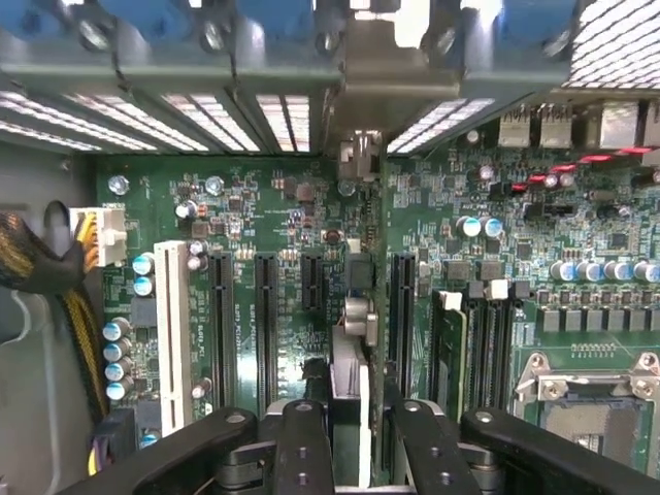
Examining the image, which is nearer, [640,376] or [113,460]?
[113,460]

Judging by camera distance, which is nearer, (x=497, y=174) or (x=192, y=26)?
(x=192, y=26)

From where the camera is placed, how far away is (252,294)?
0.604 ft

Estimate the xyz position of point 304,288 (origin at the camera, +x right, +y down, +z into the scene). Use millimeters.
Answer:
(-11, 16, 181)

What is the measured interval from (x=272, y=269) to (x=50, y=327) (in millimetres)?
90

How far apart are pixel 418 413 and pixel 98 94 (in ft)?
0.346

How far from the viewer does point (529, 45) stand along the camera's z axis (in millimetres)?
72

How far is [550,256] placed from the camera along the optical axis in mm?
188

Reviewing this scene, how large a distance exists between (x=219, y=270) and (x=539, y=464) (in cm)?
13.8

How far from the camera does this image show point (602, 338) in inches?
7.61

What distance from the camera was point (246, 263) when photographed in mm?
183

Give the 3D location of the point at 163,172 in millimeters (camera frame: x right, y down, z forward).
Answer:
(-72, -35, 177)

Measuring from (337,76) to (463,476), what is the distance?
78 mm

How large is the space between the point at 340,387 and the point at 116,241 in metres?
0.112

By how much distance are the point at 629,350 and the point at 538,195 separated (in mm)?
89

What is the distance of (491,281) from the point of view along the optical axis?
0.568 feet

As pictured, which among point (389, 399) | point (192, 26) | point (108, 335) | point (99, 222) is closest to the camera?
point (192, 26)

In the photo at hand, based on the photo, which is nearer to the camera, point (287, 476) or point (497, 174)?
point (287, 476)

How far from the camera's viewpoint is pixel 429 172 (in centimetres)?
18.2

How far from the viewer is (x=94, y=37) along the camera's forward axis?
0.068 m

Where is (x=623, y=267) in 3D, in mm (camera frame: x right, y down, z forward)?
(135, 7, 184)

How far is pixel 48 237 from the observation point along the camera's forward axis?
0.158 metres

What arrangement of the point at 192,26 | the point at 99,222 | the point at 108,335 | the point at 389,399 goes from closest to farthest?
1. the point at 192,26
2. the point at 389,399
3. the point at 99,222
4. the point at 108,335
